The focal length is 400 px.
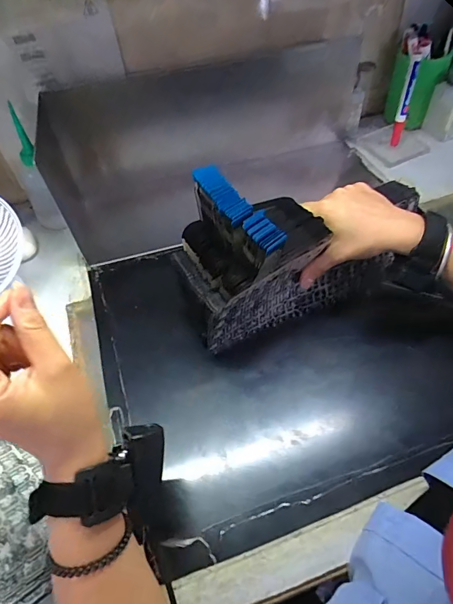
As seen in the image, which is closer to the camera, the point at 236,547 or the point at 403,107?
the point at 236,547

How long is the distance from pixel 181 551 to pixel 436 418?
0.905 feet

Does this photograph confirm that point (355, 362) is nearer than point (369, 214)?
No

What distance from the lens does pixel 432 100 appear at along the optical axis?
2.094 feet

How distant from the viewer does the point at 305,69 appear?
25.69 inches

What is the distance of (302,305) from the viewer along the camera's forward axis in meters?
0.490

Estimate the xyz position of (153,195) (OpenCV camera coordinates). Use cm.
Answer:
(-11.2, -16.3, 61.9)

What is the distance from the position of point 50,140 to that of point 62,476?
0.489 metres

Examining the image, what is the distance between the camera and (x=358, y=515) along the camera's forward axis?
0.362 metres

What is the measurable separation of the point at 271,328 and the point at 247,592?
262mm

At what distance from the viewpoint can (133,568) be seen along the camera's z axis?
0.334 metres

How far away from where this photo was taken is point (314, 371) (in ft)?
1.483

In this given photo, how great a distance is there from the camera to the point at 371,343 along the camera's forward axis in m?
0.465

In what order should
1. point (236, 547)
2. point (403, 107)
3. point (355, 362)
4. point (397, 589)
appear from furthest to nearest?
point (403, 107), point (355, 362), point (236, 547), point (397, 589)

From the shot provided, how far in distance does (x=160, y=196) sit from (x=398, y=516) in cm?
50.7

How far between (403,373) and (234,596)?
0.272 metres

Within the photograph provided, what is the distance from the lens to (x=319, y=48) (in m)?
0.590

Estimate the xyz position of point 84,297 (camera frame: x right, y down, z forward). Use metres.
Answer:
(-0.193, -0.007, 0.545)

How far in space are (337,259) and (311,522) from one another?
25.9cm

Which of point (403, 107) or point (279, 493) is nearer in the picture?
point (279, 493)

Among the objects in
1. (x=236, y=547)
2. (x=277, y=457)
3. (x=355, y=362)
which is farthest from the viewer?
(x=355, y=362)

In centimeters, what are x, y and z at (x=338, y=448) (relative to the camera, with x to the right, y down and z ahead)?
(11.0, 14.3, 39.5)

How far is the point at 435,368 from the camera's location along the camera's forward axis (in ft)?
1.443
